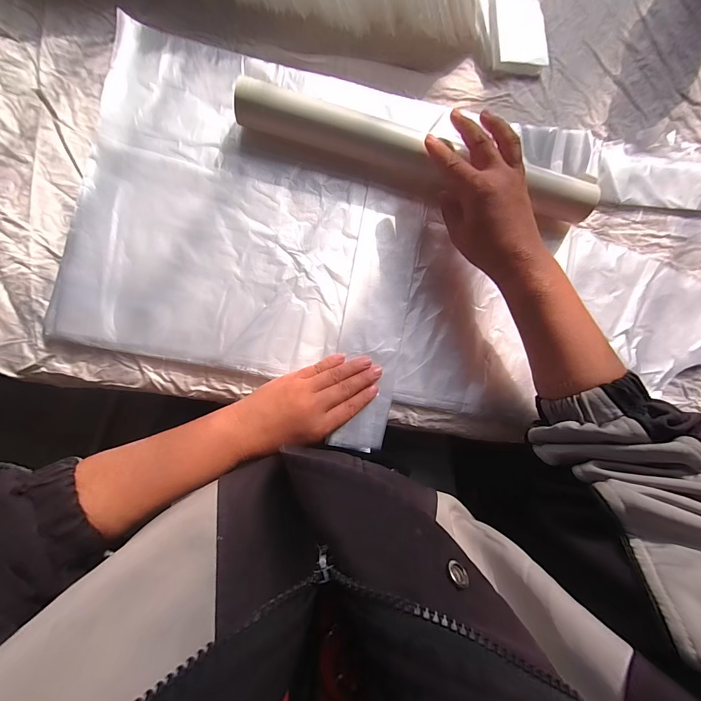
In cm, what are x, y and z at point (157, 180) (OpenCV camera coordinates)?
(-18.6, -16.4, 31.3)

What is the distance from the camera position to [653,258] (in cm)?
36.7

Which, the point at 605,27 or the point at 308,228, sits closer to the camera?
the point at 308,228

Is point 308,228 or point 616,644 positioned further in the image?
point 308,228

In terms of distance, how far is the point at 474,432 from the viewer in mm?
354

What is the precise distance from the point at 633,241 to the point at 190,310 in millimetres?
490

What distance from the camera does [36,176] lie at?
0.300m

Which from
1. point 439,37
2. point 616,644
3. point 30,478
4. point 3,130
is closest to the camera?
point 616,644

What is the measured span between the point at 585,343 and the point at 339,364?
0.670ft

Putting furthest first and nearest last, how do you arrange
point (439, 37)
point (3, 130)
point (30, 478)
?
point (439, 37) > point (3, 130) > point (30, 478)

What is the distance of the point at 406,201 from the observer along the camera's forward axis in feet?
1.120

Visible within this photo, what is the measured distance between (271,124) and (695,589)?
443 millimetres

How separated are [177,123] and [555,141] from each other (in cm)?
38.8

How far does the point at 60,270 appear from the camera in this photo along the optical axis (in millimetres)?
301

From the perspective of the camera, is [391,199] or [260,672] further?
[391,199]

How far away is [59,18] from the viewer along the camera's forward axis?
12.31 inches

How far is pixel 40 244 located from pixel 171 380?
0.170 meters

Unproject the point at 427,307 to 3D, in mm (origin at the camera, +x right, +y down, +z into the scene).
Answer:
(81, -45, 341)

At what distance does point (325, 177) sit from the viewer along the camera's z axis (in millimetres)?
331

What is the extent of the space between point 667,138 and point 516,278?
30.2 centimetres

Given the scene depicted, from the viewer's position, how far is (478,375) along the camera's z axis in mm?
340

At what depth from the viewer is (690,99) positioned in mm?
390

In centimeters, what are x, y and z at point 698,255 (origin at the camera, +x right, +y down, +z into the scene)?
(40.8, -11.2, 38.1)
